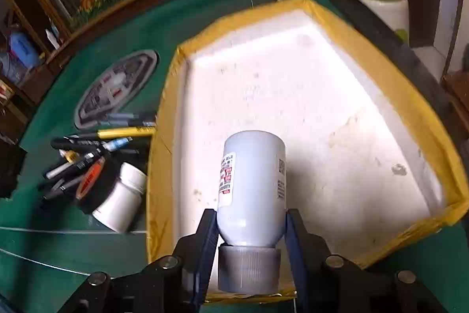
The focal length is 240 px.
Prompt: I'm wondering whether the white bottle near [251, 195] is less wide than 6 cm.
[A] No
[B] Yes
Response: B

